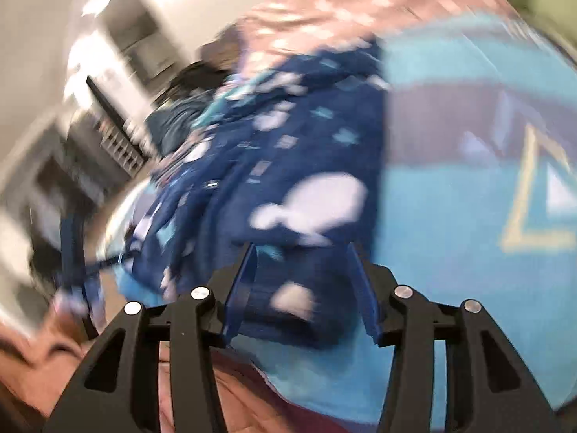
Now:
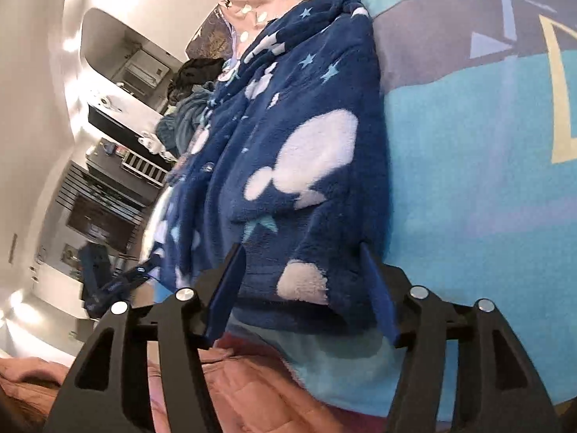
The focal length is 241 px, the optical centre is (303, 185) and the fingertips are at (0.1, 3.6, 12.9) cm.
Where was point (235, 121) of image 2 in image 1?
[241, 148]
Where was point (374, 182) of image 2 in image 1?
[366, 239]
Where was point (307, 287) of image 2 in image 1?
[301, 305]
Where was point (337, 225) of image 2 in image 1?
[334, 265]
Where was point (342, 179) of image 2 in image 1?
[344, 232]
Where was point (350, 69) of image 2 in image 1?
[362, 140]
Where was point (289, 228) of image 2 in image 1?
[290, 259]
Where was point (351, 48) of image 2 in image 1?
[366, 119]
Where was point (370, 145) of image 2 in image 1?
[368, 211]
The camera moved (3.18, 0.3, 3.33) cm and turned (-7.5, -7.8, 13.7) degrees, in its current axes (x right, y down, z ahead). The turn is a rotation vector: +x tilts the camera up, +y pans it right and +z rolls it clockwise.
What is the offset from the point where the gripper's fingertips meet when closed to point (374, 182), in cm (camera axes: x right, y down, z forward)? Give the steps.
Same point in image 1: (366, 239)
Lens distortion: small
Corrected for the turn = (366, 239) rotated by (7.5, 7.8, -13.7) degrees = (409, 188)
Disparity in x = 409 - 374 = 35 px
Pixels from centre = 409 - 303 = 106 px
Depth = (focal length × move right - pixels from centre × move ahead) / disparity = (241 × 3.18 - 106 × 3.33) / 35 = (766.38 - 352.98) / 35 = 413.4 / 35 = 11.8 cm
Right of the camera = (x - centre x) × depth / focal length = (374 - 303) × 11.8 / 241 = 3.5 cm
Down from the camera = (y - centre y) × depth / focal length = (182 - 185) × 11.8 / 241 = -0.1 cm
From the fingertips = (right, down, depth) - fingertips = (3.5, -0.1, 11.8) - (0.1, 3.6, 12.9) = (3.4, -3.7, -1.1) cm
Would the fingertips close on that exact spot? no
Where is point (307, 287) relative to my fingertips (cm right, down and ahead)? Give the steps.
Same point in image 1: (301, 305)
Lens distortion: small
Corrected for the turn = (301, 305) rotated by (7.5, 7.8, -13.7) degrees = (357, 263)
Disparity in x = 357 - 307 = 50 px
Pixels from centre = 357 - 303 = 54 px
Depth = (focal length × move right - pixels from centre × move ahead) / disparity = (241 × 3.18 - 54 × 3.33) / 50 = (766.38 - 179.82) / 50 = 586.56 / 50 = 11.7 cm
Right of the camera ≈ 0.2 cm
Down from the camera ≈ 5.3 cm
From the fingertips = (right, down, depth) - fingertips = (0.2, 5.3, 11.7) - (0.1, 3.6, 12.9) = (0.1, 1.7, -1.2) cm
Would the fingertips close on that exact spot? maybe
